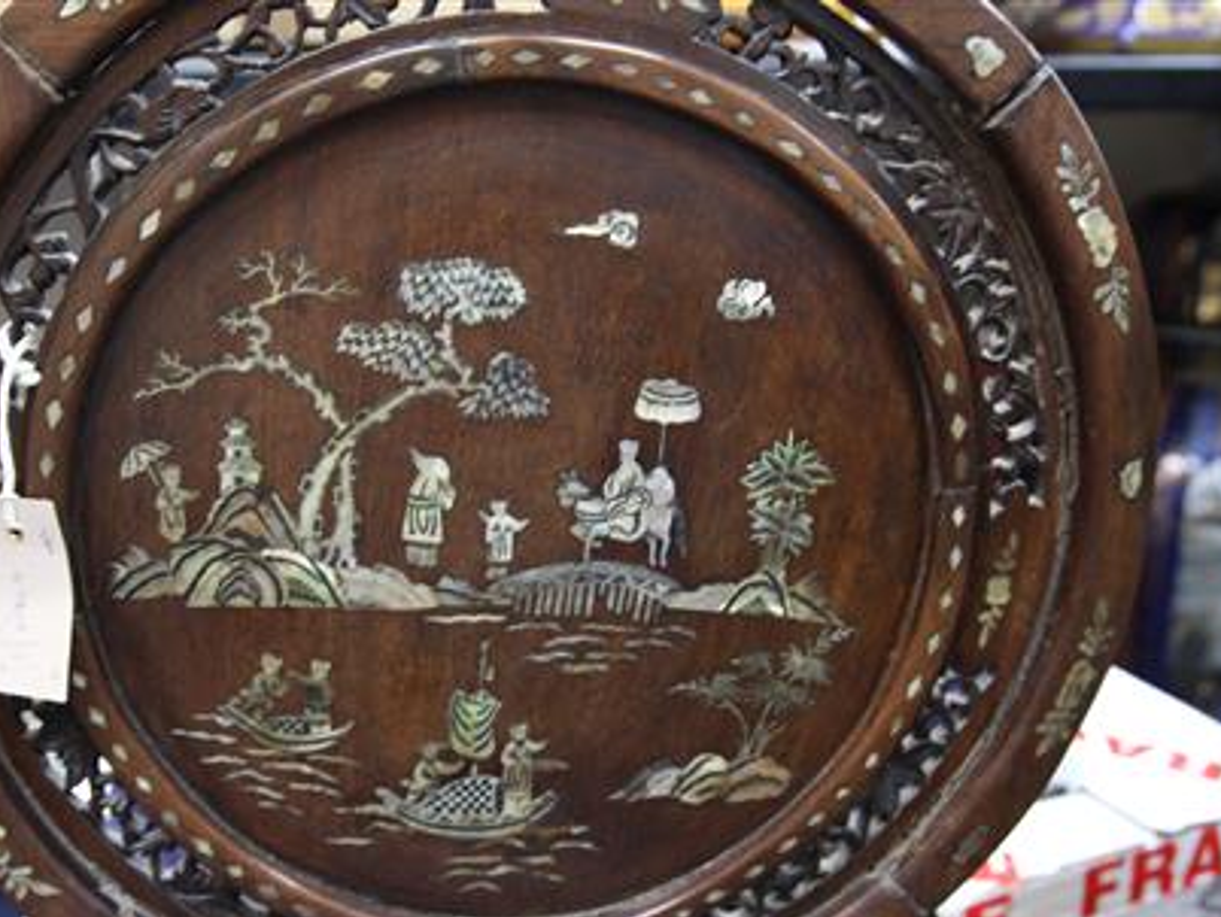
is the tag string seen at (7, 402) closer than 50 centimeters to the camera
Answer yes or no.
no

Guess how far the spot at pixel (226, 897) is from the lens. (Unit: cm)
approx. 89.8 centimeters

Along the viewing direction, how far away is the white label tag seen at (22, 596) in cm?
approx. 83.1 centimeters

What is the distance between the camera and the spot at pixel (1025, 353) in cm?
approx. 84.9 centimeters

dist the spot at pixel (1025, 353) to the tag string seen at (7, 402) in cm?
approx. 34.7 centimeters

How far into the scene is the circular recessed panel seen at (499, 499), counting from the camera in cm?
approx. 84.5 centimeters

